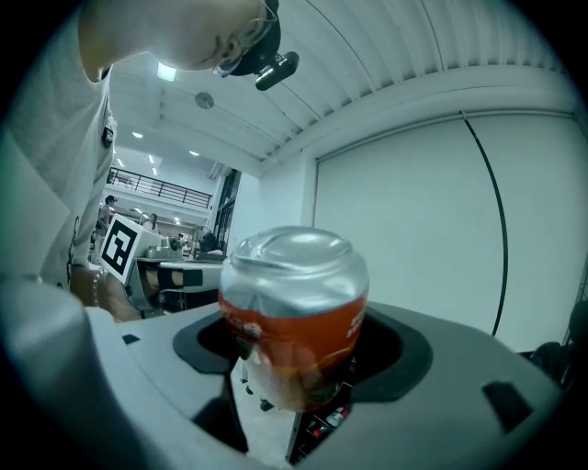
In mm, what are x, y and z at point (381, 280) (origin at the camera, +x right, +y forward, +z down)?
(662, 943, 352)

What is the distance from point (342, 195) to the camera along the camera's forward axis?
1311 millimetres

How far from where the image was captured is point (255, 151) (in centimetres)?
191.8

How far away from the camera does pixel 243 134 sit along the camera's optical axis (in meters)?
1.576

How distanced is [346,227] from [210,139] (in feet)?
7.009

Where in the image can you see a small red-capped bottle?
[336,418]

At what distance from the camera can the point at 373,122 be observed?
0.967m

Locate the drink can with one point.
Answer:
(294, 307)

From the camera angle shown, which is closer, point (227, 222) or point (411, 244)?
point (411, 244)

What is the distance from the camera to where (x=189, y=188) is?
5.096m

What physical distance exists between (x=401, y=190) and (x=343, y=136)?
0.801 metres

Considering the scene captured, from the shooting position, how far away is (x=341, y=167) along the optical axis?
1359 mm

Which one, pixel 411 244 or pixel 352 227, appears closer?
pixel 411 244

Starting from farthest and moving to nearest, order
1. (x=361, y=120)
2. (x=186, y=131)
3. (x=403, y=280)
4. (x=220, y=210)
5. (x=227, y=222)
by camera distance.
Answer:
(x=220, y=210)
(x=227, y=222)
(x=186, y=131)
(x=361, y=120)
(x=403, y=280)

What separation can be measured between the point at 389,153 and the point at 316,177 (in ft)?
2.701

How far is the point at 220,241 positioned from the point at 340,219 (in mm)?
4251

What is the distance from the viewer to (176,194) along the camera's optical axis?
188.14 inches

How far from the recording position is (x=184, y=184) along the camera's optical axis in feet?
16.223

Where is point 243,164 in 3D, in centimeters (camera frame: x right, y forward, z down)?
(-82.3, 201.8, -111.9)
